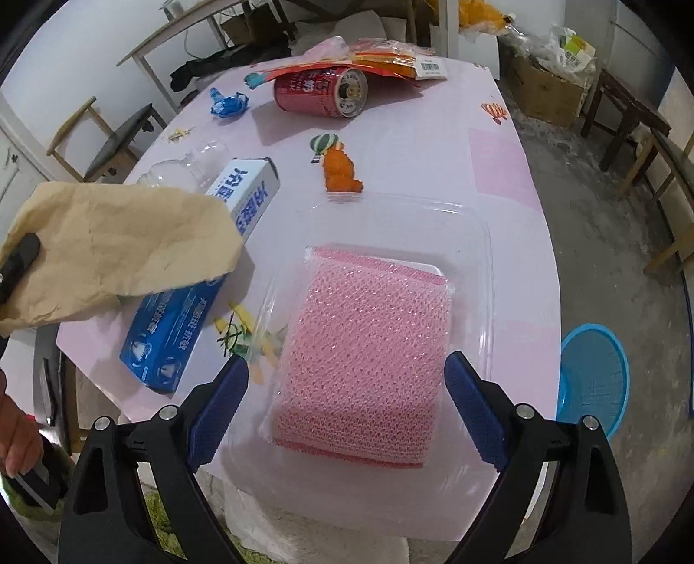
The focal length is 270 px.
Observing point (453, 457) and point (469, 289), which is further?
point (469, 289)

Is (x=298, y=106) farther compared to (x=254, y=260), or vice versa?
(x=298, y=106)

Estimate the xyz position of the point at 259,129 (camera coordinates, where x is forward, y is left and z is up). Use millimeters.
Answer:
(289, 110, 204)

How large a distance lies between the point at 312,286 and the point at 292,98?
0.779 ft

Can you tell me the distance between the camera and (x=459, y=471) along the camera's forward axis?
12.1 centimetres

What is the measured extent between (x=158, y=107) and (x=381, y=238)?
1409mm

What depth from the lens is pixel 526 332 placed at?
0.477 ft

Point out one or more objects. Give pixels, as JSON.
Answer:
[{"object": "clear plastic clamshell tray", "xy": [476, 242]}]

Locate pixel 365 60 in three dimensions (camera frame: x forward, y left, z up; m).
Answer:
(0.228, -0.024, 0.266)

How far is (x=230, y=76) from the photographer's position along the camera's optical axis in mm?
448

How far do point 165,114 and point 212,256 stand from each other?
1362 millimetres

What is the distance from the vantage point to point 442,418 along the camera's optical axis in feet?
0.449

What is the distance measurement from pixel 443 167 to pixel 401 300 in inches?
5.89

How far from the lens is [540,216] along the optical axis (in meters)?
0.176

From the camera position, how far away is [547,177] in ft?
2.396

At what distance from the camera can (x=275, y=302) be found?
0.185 meters

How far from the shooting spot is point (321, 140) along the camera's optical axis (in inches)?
9.87

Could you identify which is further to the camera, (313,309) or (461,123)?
(461,123)
